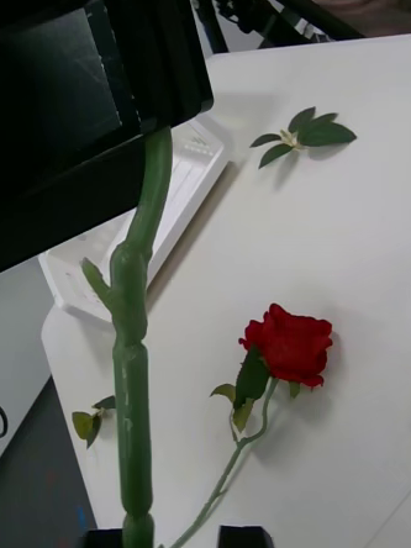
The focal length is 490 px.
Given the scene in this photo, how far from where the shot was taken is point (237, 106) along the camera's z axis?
85.3cm

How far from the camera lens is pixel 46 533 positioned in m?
2.079

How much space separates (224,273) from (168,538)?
1.094ft

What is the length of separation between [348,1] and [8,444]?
274.9 cm

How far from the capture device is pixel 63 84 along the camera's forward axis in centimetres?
10.2

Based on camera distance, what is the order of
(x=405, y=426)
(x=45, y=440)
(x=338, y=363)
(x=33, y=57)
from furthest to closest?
(x=45, y=440)
(x=338, y=363)
(x=405, y=426)
(x=33, y=57)

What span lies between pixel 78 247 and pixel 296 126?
1.584 ft

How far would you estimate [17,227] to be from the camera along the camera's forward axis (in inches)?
4.65

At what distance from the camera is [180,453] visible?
0.563 meters

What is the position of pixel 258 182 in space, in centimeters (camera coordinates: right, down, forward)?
(7.3, -12.8, 69.8)

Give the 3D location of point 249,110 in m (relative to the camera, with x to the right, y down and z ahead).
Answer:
(0.071, -0.265, 0.811)

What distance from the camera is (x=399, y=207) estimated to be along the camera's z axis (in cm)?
49.3

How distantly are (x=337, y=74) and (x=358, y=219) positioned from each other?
0.254 meters

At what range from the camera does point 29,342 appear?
258.9cm

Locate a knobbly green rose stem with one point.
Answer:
(131, 398)

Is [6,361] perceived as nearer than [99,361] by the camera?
No

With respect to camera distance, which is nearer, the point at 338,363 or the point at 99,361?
the point at 338,363

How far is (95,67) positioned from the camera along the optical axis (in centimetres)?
10.3
